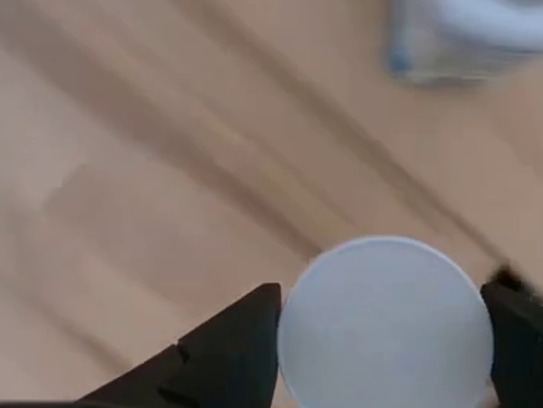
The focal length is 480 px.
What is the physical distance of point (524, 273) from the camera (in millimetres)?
172

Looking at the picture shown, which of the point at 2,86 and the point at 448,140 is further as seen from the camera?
the point at 2,86

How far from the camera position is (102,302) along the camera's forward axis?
1.050ft

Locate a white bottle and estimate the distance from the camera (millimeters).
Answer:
(499, 5), 110 millimeters

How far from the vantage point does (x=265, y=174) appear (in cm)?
31.7

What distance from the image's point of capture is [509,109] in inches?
6.65

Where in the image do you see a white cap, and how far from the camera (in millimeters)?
(386, 342), 95 millimeters

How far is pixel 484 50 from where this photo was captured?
12.7 centimetres

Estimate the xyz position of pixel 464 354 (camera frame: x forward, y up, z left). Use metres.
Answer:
(0.092, -0.031, -0.039)

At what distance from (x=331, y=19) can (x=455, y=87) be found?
0.167 metres

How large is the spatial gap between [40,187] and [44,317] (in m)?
0.081

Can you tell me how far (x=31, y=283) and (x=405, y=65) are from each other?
268mm

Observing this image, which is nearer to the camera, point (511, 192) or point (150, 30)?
point (511, 192)

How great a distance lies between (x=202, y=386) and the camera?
2.46 inches

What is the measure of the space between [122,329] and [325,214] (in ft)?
0.493

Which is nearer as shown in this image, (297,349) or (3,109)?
(297,349)

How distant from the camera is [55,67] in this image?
1.036ft

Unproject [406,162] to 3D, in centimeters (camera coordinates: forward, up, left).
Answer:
(17.1, 1.5, -5.0)

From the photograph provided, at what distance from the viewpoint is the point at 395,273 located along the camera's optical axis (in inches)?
3.74
